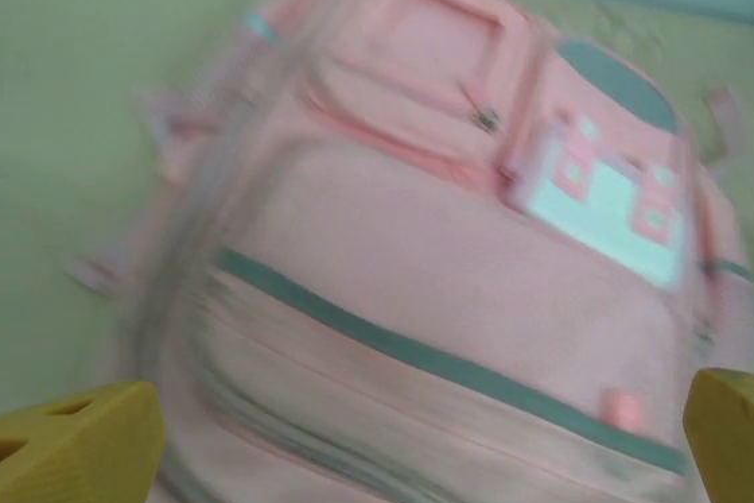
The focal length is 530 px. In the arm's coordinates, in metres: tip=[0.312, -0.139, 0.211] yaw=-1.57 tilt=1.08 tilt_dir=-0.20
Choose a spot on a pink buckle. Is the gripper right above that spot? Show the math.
Pink buckle: pixel (653, 209)
Where the gripper would land: (304, 485)
Gap right in the picture ≈ 0.183 m
Gap up in the picture ≈ 0.149 m
Picture right, in the arm's axes = (cos(yaw), sin(yaw)) = (cos(-1.57), sin(-1.57)) = (0.001, -1.000)
Picture up, in the arm's axes = (-sin(yaw), cos(yaw)) = (1.000, 0.001)
Move = gap right × picture right + gap up × picture up = 0.183 × (0.001, -1.000) + 0.149 × (1.000, 0.001) = (0.149, -0.183) m
Goal = tip + move = (0.312, -0.139) + (0.149, -0.183) = (0.461, -0.322) m
Distance to move = √(0.149² + (-0.183)²) = 0.236 m
Lined up (within 0.02 m)? 0.236 ≥ 0.02, so no
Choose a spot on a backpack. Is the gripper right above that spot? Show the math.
Backpack: pixel (432, 275)
Where the gripper would land: (304, 485)
Gap right in the picture ≈ 0.046 m
Gap up in the picture ≈ 0.087 m
Picture right, in the arm's axes = (cos(yaw), sin(yaw)) = (cos(-1.57), sin(-1.57)) = (0.001, -1.000)
Picture up, in the arm's axes = (-sin(yaw), cos(yaw)) = (1.000, 0.001)
Move = gap right × picture right + gap up × picture up = 0.046 × (0.001, -1.000) + 0.087 × (1.000, 0.001) = (0.087, -0.046) m
Goal = tip + move = (0.312, -0.139) + (0.087, -0.046) = (0.399, -0.185) m
Distance to move = √(0.087² + (-0.046)²) = 0.098 m
Lined up (within 0.02 m)? 0.098 ≥ 0.02, so no
